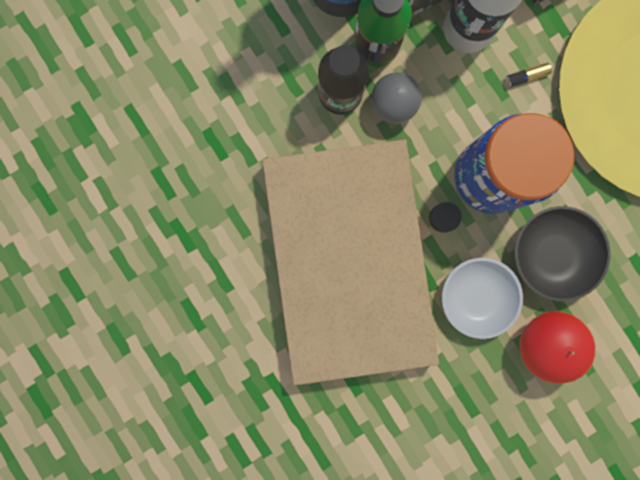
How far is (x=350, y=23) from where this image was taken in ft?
2.522

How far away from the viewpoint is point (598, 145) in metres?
0.750

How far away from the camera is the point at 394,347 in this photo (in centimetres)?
71.9

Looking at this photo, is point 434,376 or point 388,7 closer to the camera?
point 388,7

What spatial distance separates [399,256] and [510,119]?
0.626 ft

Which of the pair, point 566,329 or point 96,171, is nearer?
point 566,329

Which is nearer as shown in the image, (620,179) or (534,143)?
(534,143)

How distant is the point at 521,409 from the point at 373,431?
0.171 m

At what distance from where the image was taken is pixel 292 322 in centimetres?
72.0

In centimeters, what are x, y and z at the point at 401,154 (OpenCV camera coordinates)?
(9.0, -9.4, 72.6)

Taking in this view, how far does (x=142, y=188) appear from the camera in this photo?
2.500ft

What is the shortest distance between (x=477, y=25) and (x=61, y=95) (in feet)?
1.559

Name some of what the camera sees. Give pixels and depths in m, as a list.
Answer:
- cap (445, 217): 0.739 m
- bowl (482, 298): 0.753 m

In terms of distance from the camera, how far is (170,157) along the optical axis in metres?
0.763

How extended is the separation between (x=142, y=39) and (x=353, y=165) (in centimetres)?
29.1

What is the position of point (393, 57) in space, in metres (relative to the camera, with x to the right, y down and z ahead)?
(0.084, -0.209, 0.753)

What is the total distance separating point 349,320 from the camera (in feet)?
2.362

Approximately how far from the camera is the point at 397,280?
722mm
